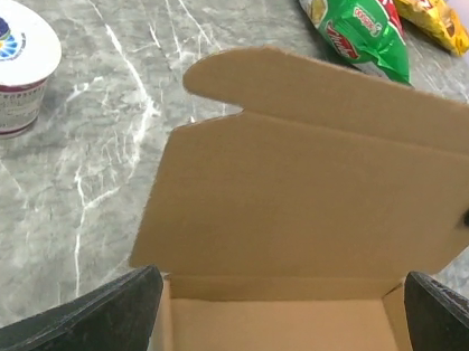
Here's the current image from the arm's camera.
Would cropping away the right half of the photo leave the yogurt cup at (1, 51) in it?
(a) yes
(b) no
a
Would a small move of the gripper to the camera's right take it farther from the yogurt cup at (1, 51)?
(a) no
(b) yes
b
